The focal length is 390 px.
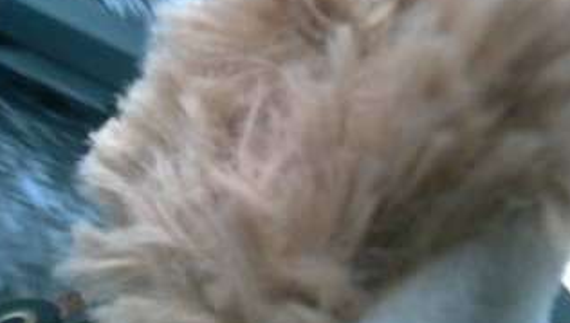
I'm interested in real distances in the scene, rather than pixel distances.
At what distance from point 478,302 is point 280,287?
2.8 cm

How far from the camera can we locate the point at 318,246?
2.19 inches

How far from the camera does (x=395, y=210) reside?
0.181 ft

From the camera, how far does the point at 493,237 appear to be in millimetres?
55

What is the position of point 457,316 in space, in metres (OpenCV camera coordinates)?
(0.024, 0.022, 0.055)

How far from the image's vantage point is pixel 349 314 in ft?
0.180

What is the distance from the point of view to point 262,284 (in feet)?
0.183

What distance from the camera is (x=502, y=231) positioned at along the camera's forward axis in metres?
0.055

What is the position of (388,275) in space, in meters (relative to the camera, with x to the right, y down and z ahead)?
(0.015, 0.016, 0.056)

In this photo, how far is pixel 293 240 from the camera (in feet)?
0.182

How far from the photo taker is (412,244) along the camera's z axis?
5.6 centimetres

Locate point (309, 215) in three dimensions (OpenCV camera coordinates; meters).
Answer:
(0.003, 0.008, 0.055)

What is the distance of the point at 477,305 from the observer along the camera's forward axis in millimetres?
55
